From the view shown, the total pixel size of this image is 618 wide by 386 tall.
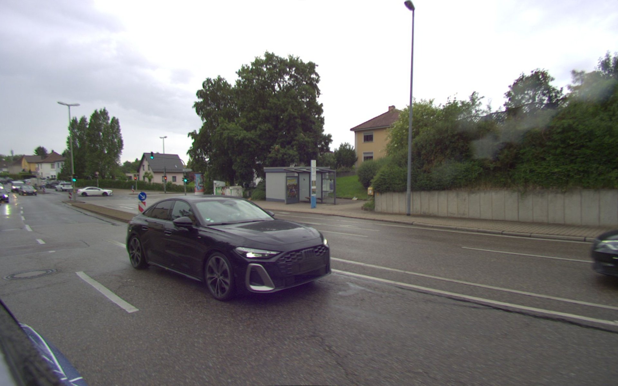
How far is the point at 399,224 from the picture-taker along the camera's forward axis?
49.0 feet

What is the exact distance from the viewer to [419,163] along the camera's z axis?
16.8 m

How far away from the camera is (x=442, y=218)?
50.8ft

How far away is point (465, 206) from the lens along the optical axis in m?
14.6

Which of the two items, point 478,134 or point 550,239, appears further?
point 478,134

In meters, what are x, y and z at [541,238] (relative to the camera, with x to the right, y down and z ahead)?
(7.75, 1.49, 10.47)

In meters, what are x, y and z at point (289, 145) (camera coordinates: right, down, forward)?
(-1.71, -5.18, 37.13)

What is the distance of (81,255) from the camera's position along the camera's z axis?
802 centimetres

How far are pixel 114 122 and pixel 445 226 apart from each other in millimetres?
76701

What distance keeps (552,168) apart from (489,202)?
8.35 feet

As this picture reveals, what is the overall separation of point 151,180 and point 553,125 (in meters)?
78.6

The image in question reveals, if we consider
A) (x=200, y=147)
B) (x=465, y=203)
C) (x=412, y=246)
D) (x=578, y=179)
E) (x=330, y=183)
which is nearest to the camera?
(x=412, y=246)

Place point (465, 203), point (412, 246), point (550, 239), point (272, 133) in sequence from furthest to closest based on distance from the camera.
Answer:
point (272, 133) > point (465, 203) > point (550, 239) > point (412, 246)

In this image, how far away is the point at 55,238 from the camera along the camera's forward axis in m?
11.3

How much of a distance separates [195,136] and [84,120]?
4481cm

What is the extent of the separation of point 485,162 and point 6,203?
46.2 metres

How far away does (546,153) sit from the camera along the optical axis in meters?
12.3

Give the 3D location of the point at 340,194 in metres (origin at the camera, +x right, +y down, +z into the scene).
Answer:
(3.60, 0.25, 31.92)

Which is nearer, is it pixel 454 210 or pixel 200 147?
pixel 454 210

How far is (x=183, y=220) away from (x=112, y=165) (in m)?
73.3

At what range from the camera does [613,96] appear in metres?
11.3

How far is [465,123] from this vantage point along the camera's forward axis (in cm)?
1400

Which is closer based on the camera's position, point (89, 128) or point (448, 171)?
point (448, 171)
